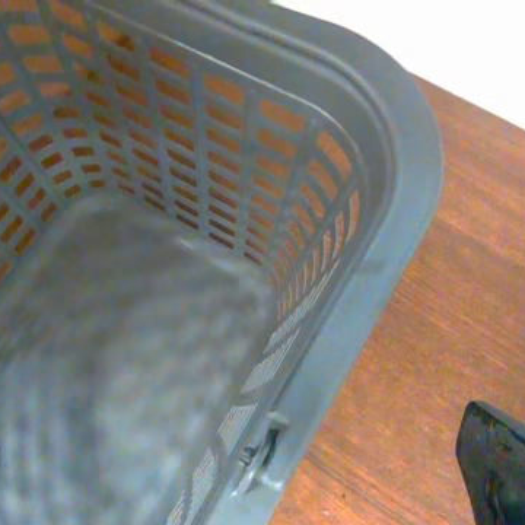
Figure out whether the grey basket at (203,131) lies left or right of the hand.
I'd say left.

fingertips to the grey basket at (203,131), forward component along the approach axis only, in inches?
9.5in forward.

